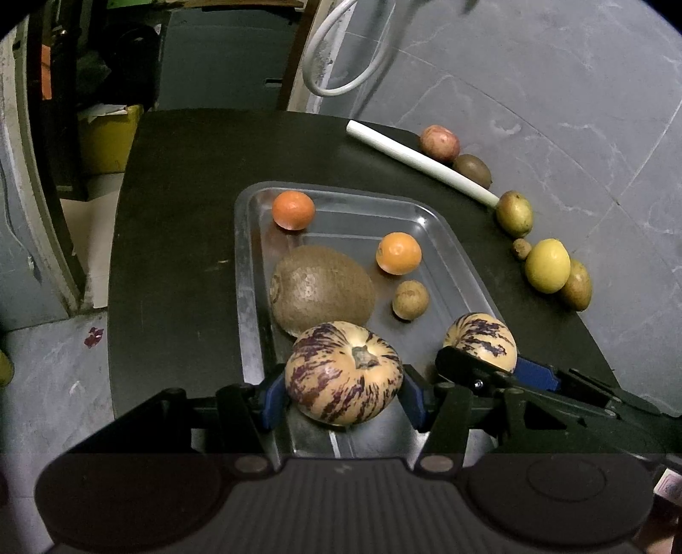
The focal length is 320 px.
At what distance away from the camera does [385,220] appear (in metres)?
0.299

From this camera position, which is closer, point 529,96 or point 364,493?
point 364,493

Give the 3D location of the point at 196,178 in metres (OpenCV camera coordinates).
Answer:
(-0.141, -0.110, 0.256)

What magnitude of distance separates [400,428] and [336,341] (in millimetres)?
83

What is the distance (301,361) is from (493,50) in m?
0.537

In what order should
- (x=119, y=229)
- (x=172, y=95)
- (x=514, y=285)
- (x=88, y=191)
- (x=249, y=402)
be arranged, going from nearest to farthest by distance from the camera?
(x=249, y=402) → (x=119, y=229) → (x=514, y=285) → (x=172, y=95) → (x=88, y=191)

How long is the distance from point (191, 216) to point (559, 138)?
44.4 centimetres

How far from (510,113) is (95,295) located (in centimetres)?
124.4

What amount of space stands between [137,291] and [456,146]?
1.538 feet

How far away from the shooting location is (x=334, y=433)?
16.4cm

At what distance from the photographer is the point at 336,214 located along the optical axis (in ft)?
0.920

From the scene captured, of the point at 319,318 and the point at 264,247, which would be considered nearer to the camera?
the point at 319,318

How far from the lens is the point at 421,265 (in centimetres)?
27.6

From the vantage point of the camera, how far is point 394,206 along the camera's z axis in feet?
0.996

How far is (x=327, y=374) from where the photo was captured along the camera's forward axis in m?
0.121

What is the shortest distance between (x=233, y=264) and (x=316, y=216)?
92 millimetres

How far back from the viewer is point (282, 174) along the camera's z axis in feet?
0.984

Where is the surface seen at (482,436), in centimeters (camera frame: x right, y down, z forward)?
(9.2, 9.5, 18.9)

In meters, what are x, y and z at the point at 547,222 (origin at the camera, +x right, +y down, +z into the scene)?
(0.273, -0.102, 0.366)

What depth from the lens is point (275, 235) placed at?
24.0 centimetres

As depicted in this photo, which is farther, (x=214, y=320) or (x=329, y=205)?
(x=329, y=205)

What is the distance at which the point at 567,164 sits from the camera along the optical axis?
319mm

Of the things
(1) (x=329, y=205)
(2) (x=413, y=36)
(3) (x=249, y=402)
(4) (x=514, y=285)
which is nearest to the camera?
(3) (x=249, y=402)
